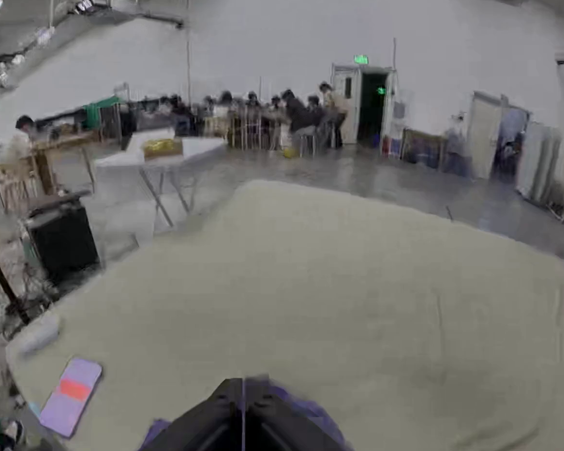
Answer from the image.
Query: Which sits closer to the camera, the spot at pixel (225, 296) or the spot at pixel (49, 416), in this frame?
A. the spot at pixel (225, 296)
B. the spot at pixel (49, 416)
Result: B
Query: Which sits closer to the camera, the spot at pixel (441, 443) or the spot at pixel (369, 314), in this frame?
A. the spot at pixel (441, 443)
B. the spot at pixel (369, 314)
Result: A
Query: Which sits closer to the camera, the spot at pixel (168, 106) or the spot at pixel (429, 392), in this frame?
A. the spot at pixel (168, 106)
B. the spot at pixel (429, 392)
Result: B
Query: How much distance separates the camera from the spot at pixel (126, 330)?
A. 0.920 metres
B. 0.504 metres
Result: B
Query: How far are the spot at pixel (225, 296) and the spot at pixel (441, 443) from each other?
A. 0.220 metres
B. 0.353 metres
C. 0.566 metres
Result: C
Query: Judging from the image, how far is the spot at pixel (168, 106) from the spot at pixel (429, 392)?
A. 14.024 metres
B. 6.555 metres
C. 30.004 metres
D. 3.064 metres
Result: B
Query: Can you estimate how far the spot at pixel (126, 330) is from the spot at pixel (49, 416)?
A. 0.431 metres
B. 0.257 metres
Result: B
